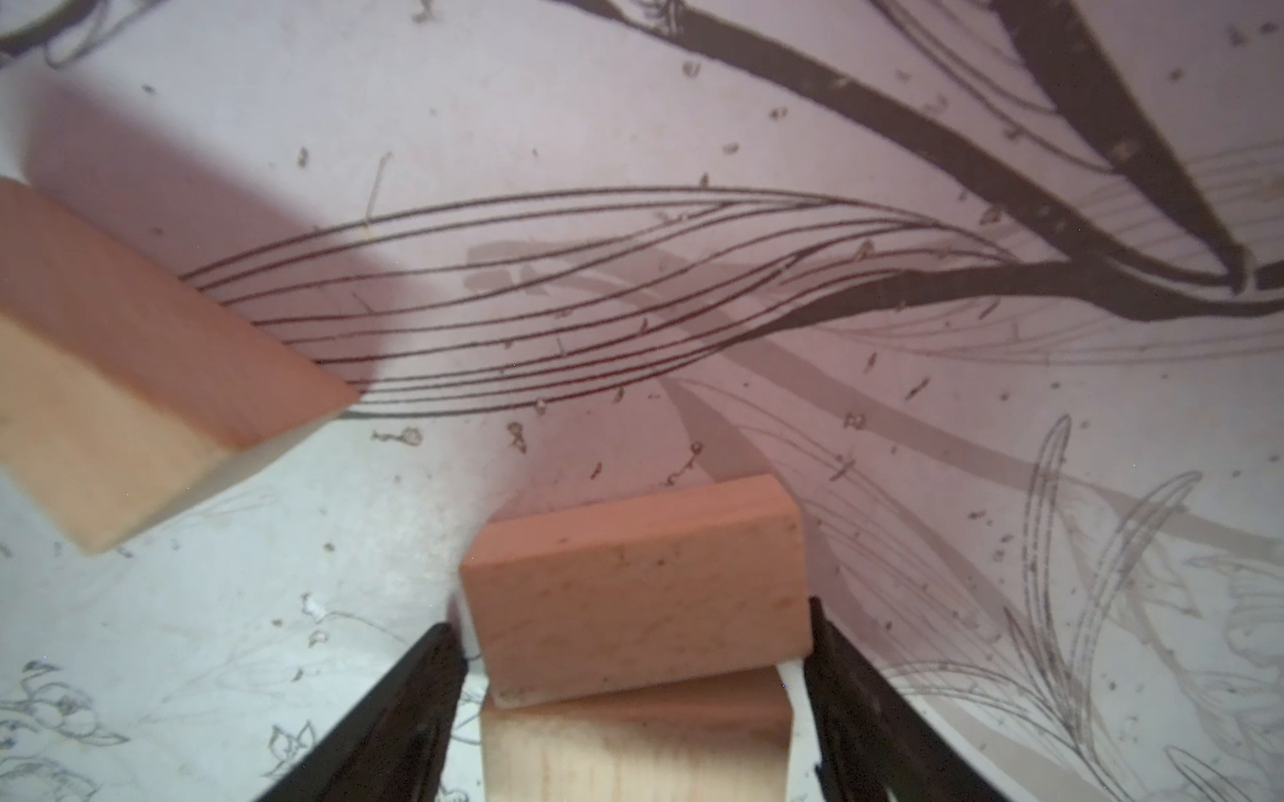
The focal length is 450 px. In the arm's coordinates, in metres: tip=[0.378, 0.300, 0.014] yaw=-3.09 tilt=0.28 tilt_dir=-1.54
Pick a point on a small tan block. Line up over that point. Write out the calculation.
Small tan block: at (634, 589)
Spot straight below the gripper: (635, 650)
Offset right in the image ≈ -0.001 m
Offset up in the image ≈ 0.021 m
Image right, in the arm's axes = (cos(yaw), sin(yaw)) = (cos(-3.09), sin(-3.09)) = (-0.999, -0.052)
Image up, in the arm's axes = (-sin(yaw), cos(yaw)) = (0.052, -0.999)
Move = offset right * image right + offset up * image up = -0.001 * (-0.999, -0.052) + 0.021 * (0.052, -0.999) = (0.002, -0.021) m
New position = tip + move = (0.378, 0.300) + (0.002, -0.021) = (0.380, 0.279) m
Distance to move = sqrt(0.002^2 + (-0.021)^2) = 0.021 m
Lined up to begin with (within 0.02 m)? 0.021 >= 0.02, so no
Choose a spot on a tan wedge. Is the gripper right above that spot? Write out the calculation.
Tan wedge: at (119, 389)
Spot straight below the gripper: (635, 650)
Offset right in the image ≈ -0.065 m
Offset up in the image ≈ 0.056 m
Image right, in the arm's axes = (cos(yaw), sin(yaw)) = (cos(-3.09), sin(-3.09)) = (-0.999, -0.052)
Image up, in the arm's axes = (-sin(yaw), cos(yaw)) = (0.052, -0.999)
Move = offset right * image right + offset up * image up = -0.065 * (-0.999, -0.052) + 0.056 * (0.052, -0.999) = (0.068, -0.053) m
New position = tip + move = (0.378, 0.300) + (0.068, -0.053) = (0.446, 0.247) m
Distance to move = sqrt(0.068^2 + (-0.053)^2) = 0.086 m
Lined up (within 0.02 m)? 0.086 >= 0.02, so no
